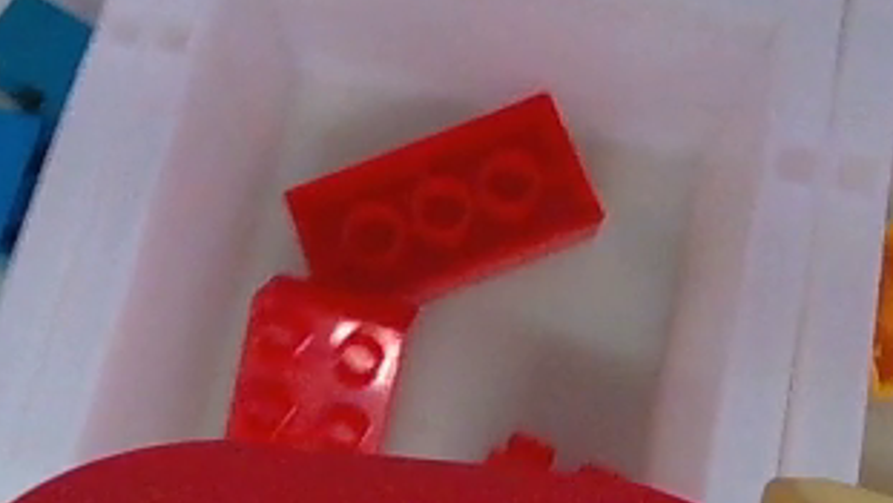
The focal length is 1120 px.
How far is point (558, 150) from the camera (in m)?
0.247
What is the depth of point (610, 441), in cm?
24.8
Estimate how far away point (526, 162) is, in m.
0.245
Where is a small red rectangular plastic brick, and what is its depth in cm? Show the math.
Location: (486, 194)
Opposite edges: (307, 264), (578, 160)
Span in pixels = sqrt((578 - 307)^2 + (264 - 160)^2) = 290 px
Real span ≈ 6.4 cm
Distance from the camera = focal length * real span / span in pixels = 1120 * 6.4 / 290 = 24.7 cm
